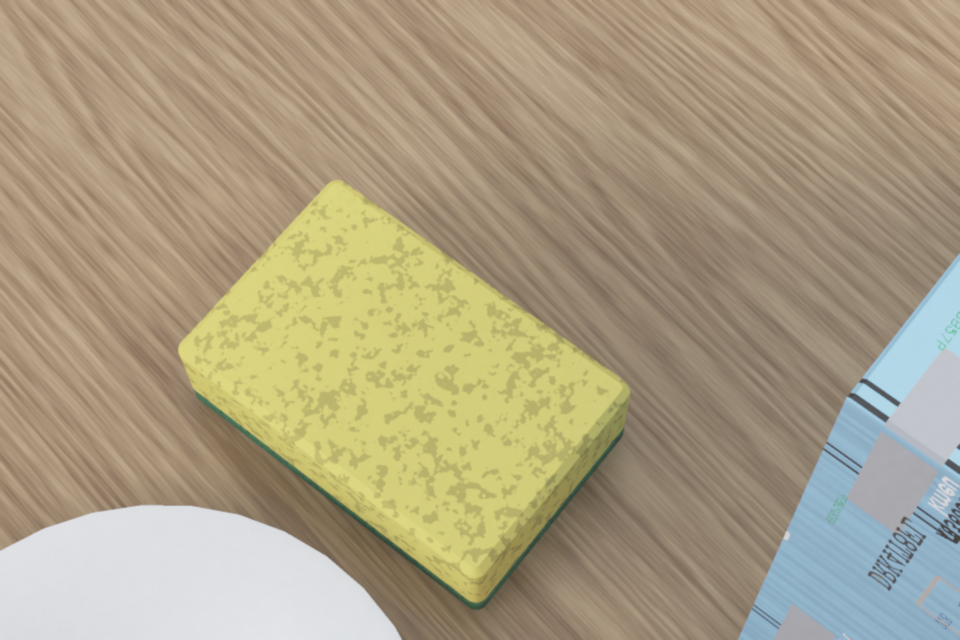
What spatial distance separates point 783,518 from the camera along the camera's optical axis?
0.486 meters

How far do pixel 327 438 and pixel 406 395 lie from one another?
2.2 cm

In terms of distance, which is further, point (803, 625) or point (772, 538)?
point (772, 538)

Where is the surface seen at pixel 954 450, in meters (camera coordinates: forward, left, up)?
(0.275, -0.070, -0.019)

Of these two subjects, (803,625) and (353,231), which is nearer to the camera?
(803,625)

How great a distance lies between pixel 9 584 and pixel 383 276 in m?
0.121

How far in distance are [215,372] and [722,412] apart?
0.134 meters

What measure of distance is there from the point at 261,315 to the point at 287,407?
2.6cm

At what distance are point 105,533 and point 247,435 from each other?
0.153 feet

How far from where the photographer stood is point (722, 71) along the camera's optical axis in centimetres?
54.1

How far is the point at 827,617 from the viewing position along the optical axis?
36.0 centimetres

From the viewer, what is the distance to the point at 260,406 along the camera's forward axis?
46.6 centimetres

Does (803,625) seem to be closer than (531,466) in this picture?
Yes

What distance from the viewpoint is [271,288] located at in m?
0.479

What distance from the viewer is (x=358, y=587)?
1.519 feet

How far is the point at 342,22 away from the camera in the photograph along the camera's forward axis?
550 mm

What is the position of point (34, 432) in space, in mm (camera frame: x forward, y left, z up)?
(498, 118, -30)

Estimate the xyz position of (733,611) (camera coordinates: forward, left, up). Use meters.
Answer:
(0.476, -0.064, -0.074)

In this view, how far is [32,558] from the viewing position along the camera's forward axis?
1.535 feet

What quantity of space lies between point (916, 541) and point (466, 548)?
0.166 meters

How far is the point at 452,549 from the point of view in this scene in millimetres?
451
